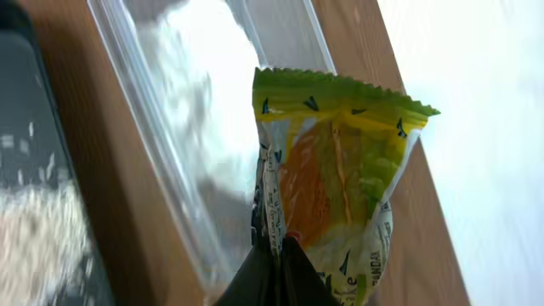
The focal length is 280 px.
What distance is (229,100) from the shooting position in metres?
0.276

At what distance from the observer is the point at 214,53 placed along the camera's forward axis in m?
0.274

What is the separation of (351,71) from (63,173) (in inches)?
12.89

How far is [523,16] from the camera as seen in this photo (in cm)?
27.8

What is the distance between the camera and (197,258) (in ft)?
0.812

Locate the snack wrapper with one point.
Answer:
[340,171]

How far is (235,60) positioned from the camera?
284 millimetres

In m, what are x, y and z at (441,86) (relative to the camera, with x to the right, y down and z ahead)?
(0.222, -0.089, 0.364)

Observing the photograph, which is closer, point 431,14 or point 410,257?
point 431,14

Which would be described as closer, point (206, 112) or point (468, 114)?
point (206, 112)

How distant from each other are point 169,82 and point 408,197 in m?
0.338

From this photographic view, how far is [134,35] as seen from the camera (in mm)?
239

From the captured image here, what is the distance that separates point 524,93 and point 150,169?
38.9 cm

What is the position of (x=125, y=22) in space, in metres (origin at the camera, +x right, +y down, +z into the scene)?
(-0.130, -0.114, 0.238)

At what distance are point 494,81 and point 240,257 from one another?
1.123 ft

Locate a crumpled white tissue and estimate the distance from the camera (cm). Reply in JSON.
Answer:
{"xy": [205, 51], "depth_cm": 26.9}

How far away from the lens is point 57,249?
20.1cm

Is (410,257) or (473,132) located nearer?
(473,132)

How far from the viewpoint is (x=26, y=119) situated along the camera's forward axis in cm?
20.1
